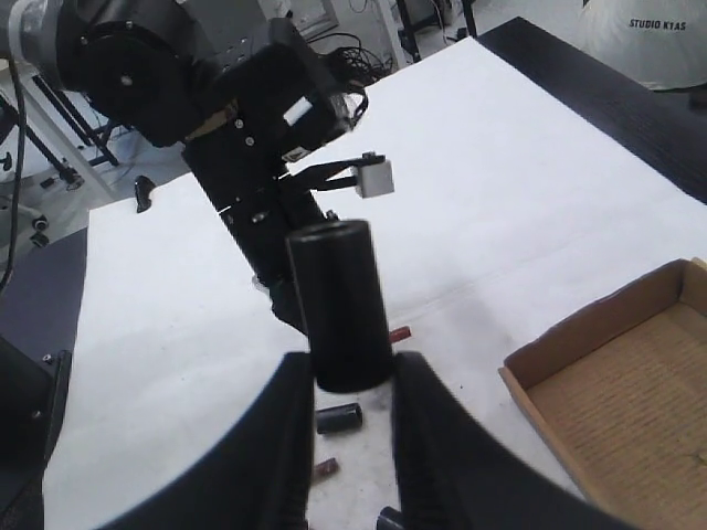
Measure the width of the sleeve from the image. Measure in meters.
About 0.017 metres.
What's the depth of the sleeve in this frame in meters?
About 0.110 metres.
What's the span of the sleeve along its longest direction in meters?
About 0.036 metres.
